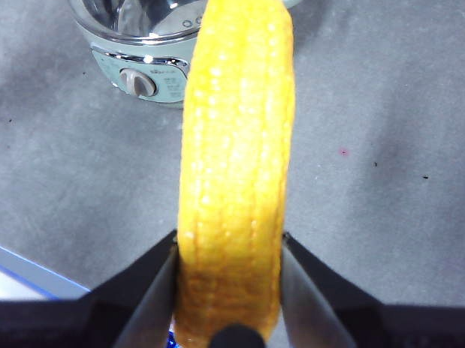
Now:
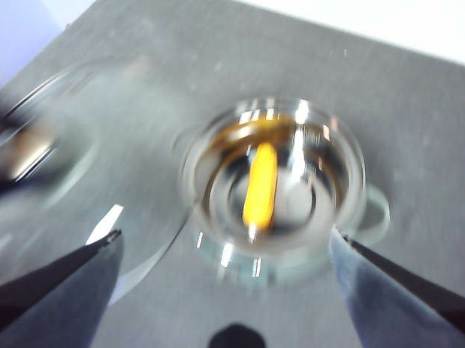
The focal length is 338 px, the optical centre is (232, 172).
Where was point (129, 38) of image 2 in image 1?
out of view
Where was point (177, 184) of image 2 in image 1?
[81, 37]
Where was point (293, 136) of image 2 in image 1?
out of view
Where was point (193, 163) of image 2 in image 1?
out of view
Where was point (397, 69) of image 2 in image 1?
out of view
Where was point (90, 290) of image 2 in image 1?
on the gripper
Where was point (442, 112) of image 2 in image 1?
out of view
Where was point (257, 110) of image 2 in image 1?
out of view
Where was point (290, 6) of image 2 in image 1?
out of view
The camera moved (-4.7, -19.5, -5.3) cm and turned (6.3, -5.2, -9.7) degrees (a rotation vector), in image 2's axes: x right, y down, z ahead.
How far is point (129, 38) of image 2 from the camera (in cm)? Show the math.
Same point in image 1: out of view, so can't triangulate
Depth by eye ≈ 79.2 cm
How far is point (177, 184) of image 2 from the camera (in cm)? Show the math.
Same point in image 1: (81, 37)
Lens distortion: small
Without the rotation = (81, 37) rotated by (-6.3, 5.2, 9.7) degrees = (141, 63)
Parallax in y = 63 - 184 = -121 px
Pixels from centre = 63 - 172 = -109 px
Depth = (focal length × move down - pixels from centre × move ahead) / parallax = (338 × (-19.5) - (-109) × (-5.3)) / (-121) = (-6591 - 577.7) / (-121) = -7168.7 / (-121) = 59.2 cm
